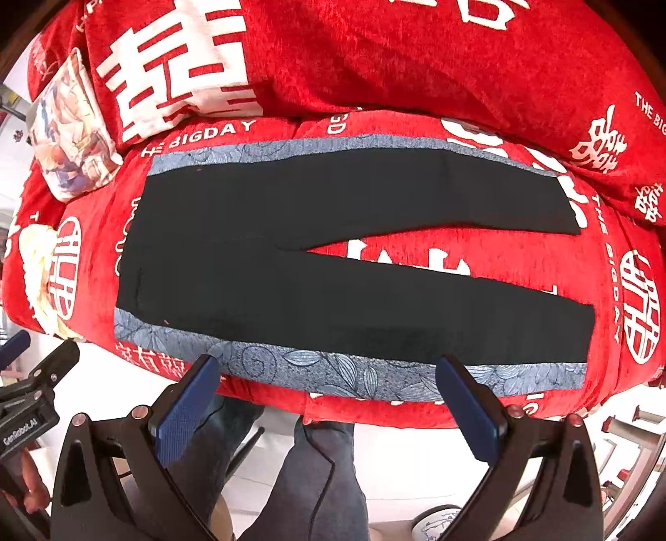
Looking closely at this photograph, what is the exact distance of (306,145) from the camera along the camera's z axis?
0.383 meters

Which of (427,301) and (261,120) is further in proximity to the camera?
(261,120)

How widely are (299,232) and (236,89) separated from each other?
294 mm

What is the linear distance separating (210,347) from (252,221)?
0.189 meters

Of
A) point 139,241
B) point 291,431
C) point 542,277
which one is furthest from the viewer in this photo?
point 291,431

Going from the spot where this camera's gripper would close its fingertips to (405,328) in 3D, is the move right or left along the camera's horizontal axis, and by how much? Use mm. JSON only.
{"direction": "right", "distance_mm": 95}

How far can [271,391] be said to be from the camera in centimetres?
35.2

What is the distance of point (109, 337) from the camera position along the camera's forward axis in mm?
375

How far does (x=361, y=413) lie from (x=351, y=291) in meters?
0.176

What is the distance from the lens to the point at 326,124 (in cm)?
41.1

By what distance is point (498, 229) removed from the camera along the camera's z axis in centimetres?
31.6

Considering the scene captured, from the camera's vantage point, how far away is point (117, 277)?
1.188 ft

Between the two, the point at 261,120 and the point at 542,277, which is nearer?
the point at 542,277

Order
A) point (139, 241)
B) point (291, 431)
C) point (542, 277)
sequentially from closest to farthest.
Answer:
point (542, 277)
point (139, 241)
point (291, 431)

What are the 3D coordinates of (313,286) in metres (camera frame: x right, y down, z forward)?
(-0.017, 0.004, 0.324)

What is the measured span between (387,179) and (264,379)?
13.01 inches

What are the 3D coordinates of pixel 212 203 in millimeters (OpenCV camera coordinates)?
(-181, -126, 363)

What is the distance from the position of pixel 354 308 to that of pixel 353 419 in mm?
168

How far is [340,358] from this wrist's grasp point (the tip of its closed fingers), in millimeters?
187

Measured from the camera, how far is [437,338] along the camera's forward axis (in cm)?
29.3

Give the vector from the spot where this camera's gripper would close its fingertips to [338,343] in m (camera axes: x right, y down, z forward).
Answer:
(0.013, 0.037, 0.181)

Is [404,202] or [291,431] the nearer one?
[404,202]

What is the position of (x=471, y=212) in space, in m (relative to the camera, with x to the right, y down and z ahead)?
(0.208, -0.102, 0.318)

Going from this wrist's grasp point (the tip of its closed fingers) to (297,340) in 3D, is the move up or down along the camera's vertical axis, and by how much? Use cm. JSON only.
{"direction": "down", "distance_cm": 3.5}

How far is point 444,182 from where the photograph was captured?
0.334 meters

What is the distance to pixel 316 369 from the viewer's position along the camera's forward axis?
31.2cm

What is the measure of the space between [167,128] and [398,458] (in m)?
1.207
